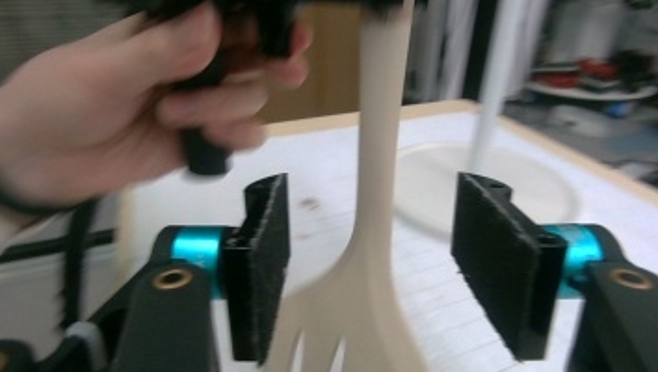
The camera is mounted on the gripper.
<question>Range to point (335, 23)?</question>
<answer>63.3 inches</answer>
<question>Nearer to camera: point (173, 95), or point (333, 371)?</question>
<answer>point (173, 95)</answer>
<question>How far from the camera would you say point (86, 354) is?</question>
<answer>2.4 inches</answer>
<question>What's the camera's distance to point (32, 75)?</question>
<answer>7.0 inches</answer>
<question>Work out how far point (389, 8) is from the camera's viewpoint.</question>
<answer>4.3 inches</answer>
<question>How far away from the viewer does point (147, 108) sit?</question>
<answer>8.4 inches</answer>
